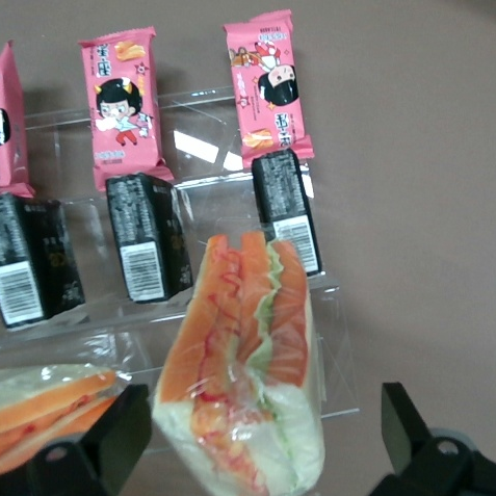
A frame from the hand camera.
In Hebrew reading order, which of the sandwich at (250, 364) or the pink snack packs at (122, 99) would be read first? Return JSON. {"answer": "the sandwich"}
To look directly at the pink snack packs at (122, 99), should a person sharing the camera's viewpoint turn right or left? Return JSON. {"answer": "left"}
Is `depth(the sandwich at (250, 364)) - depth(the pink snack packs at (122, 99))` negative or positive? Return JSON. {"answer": "negative"}
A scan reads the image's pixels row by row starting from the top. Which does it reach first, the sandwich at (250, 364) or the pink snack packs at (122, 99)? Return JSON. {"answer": "the pink snack packs"}
